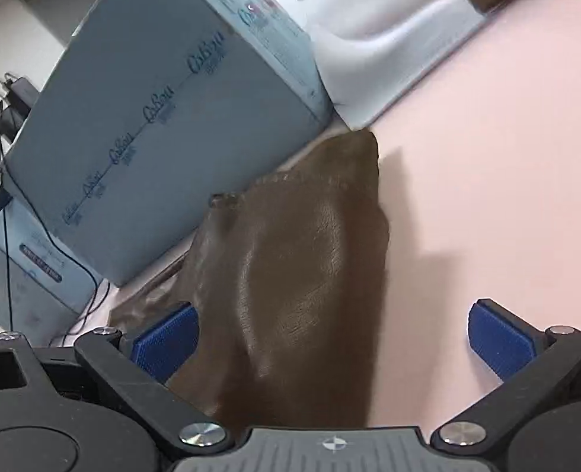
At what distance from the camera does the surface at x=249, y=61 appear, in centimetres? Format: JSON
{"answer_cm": 42.0}
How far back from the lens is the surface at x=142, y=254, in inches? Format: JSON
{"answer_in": 25.5}
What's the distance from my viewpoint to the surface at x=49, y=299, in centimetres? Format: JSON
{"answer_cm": 87.5}
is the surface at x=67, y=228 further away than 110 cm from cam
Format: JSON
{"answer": false}
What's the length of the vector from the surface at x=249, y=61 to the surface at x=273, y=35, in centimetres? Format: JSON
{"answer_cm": 5.7}
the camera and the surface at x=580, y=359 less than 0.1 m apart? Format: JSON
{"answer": true}
